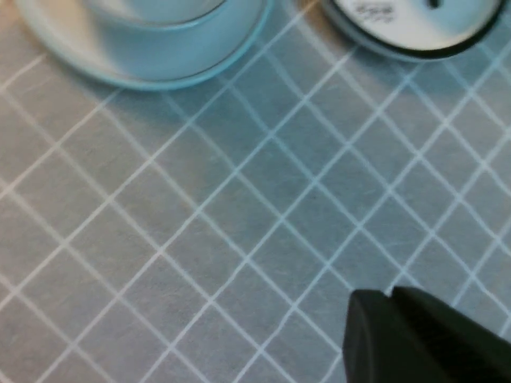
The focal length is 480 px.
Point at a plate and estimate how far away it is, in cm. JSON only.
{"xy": [144, 60], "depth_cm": 32.2}
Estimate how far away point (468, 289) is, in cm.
38.1
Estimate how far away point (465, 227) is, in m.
0.387
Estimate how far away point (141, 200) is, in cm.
32.4
